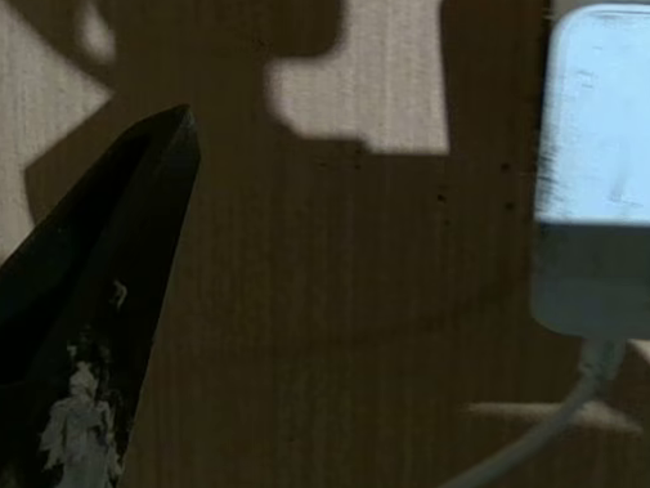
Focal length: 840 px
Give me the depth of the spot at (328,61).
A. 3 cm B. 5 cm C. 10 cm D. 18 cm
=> D
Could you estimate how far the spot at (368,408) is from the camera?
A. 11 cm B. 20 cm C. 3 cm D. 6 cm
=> B
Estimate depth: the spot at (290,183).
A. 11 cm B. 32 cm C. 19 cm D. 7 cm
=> C
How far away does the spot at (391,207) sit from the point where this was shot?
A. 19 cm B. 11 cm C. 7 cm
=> A
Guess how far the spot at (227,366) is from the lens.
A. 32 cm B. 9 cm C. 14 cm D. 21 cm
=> D
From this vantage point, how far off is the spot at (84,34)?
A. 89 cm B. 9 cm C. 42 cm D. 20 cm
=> D
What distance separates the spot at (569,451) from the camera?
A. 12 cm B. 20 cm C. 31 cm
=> B
